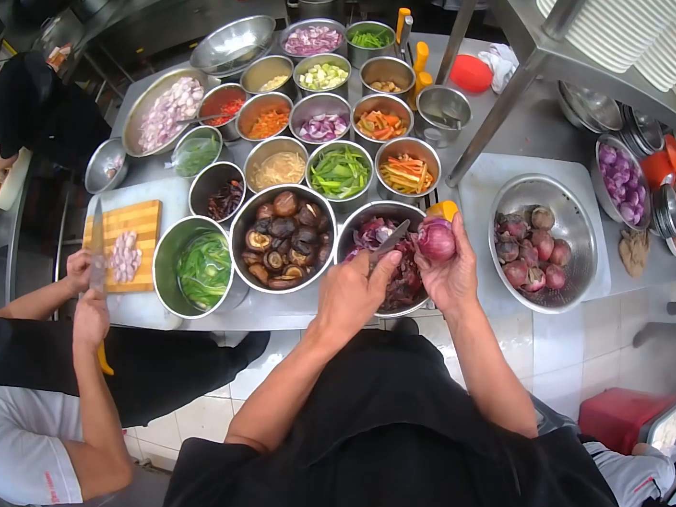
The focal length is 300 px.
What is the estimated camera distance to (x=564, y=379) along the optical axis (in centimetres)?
113.6

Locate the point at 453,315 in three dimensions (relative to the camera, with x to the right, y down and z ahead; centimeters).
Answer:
(15.0, 8.1, 36.0)

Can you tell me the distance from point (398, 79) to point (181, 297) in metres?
0.700

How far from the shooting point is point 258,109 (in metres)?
0.613

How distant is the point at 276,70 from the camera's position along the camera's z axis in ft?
2.080

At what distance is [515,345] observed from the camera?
1255 mm

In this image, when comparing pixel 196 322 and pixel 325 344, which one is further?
pixel 196 322

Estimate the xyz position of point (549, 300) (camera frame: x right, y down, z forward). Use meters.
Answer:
(0.407, 0.090, 0.459)

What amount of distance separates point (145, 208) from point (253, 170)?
0.943ft

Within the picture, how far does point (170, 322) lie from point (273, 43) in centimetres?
68.8

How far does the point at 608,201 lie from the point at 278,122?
32.04 inches

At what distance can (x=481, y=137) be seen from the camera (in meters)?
0.405

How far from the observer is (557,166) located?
1.789ft

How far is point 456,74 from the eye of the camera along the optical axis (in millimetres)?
638

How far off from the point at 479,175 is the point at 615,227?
0.528 m

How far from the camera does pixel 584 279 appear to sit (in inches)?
17.13

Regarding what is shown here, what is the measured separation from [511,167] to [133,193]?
91.4 centimetres

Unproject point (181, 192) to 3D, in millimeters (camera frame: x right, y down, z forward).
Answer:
(-354, -136, 587)

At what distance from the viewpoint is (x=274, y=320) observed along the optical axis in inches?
22.38
